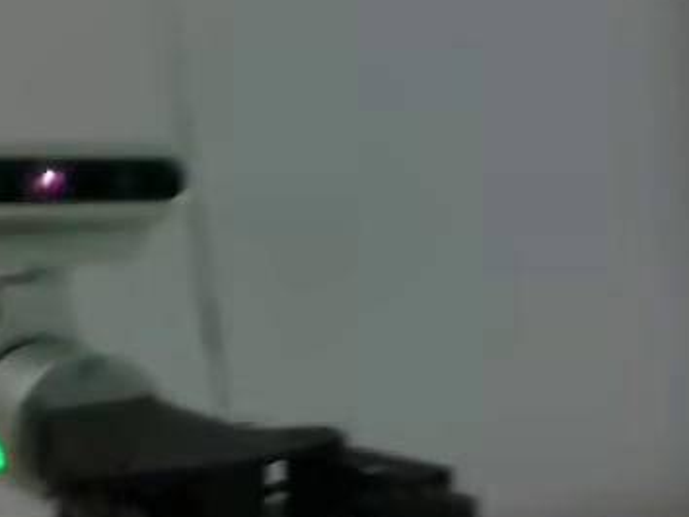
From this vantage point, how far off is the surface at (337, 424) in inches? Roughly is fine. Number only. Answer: 33
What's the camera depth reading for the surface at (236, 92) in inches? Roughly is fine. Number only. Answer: 31
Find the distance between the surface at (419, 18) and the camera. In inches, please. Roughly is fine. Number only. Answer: 31
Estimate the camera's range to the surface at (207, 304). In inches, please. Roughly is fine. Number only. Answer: 32
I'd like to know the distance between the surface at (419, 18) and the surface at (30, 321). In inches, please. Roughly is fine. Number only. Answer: 16
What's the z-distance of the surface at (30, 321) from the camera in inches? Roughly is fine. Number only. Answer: 19
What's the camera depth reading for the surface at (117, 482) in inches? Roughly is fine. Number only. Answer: 15
